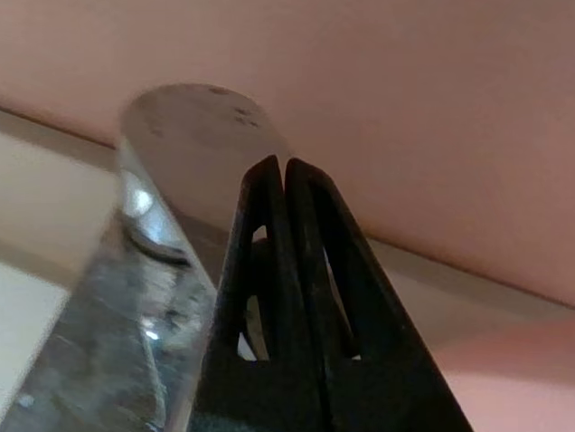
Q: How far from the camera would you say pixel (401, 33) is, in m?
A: 0.17 meters
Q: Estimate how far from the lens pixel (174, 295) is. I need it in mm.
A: 171 millimeters
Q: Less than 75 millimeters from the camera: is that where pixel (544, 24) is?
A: Nope
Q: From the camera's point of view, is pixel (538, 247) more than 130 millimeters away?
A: Yep
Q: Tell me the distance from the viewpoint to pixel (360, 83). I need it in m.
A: 0.19 meters
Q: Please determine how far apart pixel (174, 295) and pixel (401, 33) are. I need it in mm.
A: 102 millimeters
